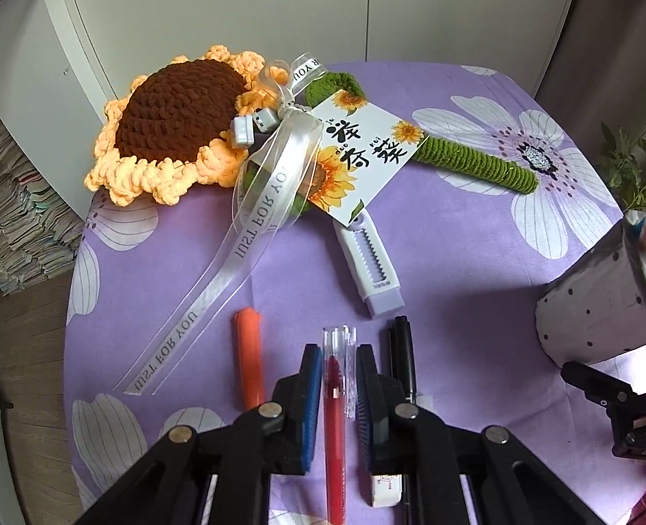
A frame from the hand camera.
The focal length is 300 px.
In terms of distance to the camera, between pixel (x=407, y=216) and pixel (x=484, y=48) the larger belongs to pixel (x=484, y=48).
In this image, the depth of pixel (x=465, y=278) is roughly 0.182 m.
The scene depth at pixel (x=188, y=462) is 0.054 m.
From pixel (x=465, y=278) to pixel (x=463, y=345) it is 0.047 m.
The camera is separated from pixel (x=409, y=168) by 0.231 m.
Given pixel (x=463, y=345) and pixel (x=384, y=36), the farther one from the lens is pixel (x=384, y=36).
The distance of pixel (x=188, y=462) from pixel (x=407, y=216) is about 0.198 m.
Going straight from pixel (x=384, y=36) to pixel (x=409, y=168) covers 0.446 m.
